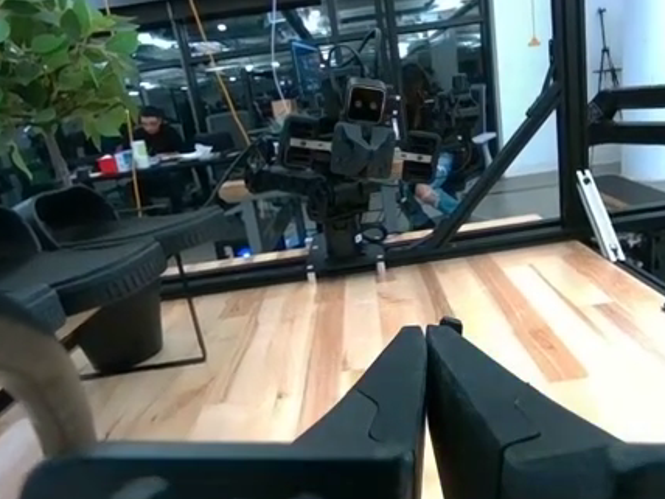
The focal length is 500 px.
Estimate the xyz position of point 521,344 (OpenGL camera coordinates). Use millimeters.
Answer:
(193, -97, -496)

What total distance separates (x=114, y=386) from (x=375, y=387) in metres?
0.57

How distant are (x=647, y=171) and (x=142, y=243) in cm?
519.2

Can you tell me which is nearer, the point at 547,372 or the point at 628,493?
the point at 628,493

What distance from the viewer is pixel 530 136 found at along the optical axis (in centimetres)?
72.1

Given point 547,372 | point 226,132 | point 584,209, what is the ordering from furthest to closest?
point 226,132 → point 584,209 → point 547,372

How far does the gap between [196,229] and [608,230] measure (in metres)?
0.56

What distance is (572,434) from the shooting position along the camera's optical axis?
5.8cm

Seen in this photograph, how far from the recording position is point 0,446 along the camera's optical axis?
19.53 inches

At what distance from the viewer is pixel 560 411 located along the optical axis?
0.06m

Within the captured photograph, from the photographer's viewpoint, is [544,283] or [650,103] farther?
[650,103]

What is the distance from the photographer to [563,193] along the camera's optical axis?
0.75 m

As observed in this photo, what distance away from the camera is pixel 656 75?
4.14 meters

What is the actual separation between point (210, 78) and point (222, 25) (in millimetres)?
451

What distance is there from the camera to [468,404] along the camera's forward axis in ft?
0.23

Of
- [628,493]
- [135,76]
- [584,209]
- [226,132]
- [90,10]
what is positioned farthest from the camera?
[226,132]

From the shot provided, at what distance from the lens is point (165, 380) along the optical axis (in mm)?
564

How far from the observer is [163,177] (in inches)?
166.38

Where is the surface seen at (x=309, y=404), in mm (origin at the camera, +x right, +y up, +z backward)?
(-20, -144, -466)

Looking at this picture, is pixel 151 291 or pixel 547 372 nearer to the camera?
pixel 547 372

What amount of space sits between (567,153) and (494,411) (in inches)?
29.99

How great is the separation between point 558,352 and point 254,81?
423.4 cm

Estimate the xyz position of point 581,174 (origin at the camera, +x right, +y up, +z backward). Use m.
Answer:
(0.376, 0.113, -0.728)
